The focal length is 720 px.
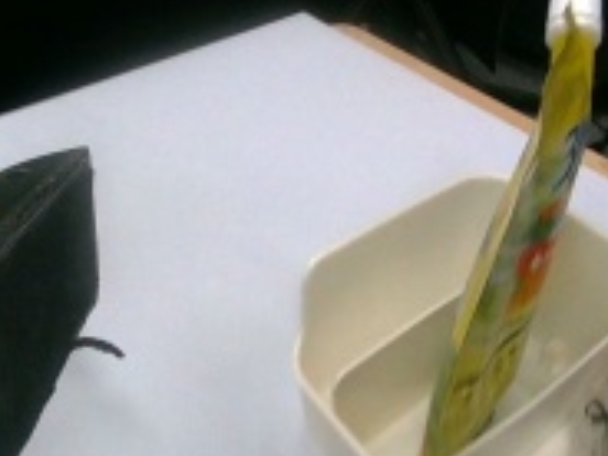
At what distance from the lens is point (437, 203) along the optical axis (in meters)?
0.35

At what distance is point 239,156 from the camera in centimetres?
52.7

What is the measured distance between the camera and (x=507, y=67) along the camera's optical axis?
1.78 metres

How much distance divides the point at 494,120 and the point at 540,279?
31.0cm

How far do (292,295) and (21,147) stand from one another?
0.835 feet

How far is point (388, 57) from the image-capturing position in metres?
0.64

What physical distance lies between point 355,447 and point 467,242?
0.429 feet

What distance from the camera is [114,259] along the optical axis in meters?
0.45

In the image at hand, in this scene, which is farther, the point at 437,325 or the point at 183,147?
the point at 183,147

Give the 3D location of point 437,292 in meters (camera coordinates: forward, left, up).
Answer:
(0.381, -0.069, -0.033)

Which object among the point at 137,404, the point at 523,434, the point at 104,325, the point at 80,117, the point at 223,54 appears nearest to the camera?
the point at 523,434

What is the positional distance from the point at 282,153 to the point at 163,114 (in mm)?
111

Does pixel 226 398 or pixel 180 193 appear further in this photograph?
pixel 180 193

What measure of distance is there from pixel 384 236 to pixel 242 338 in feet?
0.36

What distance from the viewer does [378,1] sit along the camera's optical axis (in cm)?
161.5

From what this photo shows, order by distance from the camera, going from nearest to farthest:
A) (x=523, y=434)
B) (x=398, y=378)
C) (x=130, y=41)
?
(x=523, y=434) → (x=398, y=378) → (x=130, y=41)

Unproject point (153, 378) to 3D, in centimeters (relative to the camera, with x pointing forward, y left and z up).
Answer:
(38.2, 7.9, -7.8)

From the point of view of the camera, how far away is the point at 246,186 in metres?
0.50

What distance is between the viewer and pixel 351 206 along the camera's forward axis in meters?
0.48

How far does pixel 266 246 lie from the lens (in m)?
0.46

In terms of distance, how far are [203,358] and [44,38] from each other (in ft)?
3.12

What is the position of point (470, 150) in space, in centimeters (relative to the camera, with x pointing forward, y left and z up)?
(53.5, -12.4, 5.9)

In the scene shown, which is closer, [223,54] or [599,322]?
[599,322]
